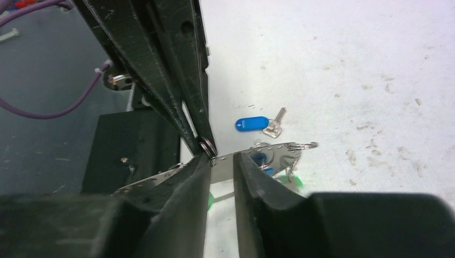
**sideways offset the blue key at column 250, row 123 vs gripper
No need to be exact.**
right: 4 cm

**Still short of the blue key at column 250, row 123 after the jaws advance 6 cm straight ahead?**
yes

